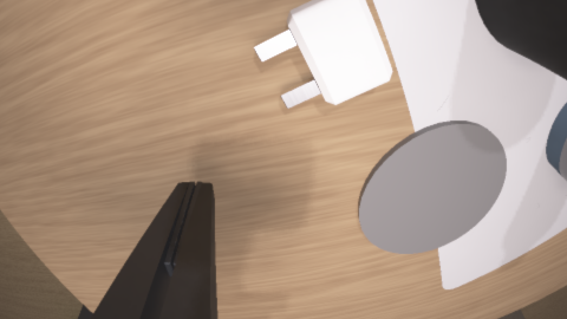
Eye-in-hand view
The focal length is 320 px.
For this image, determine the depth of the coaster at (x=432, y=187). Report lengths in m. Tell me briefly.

Roughly 0.162 m from the viewpoint.

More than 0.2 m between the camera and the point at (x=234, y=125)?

no

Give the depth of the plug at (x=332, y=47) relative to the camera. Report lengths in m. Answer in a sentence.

That's 0.107 m.

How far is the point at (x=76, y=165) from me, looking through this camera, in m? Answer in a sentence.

It's about 0.152 m away.

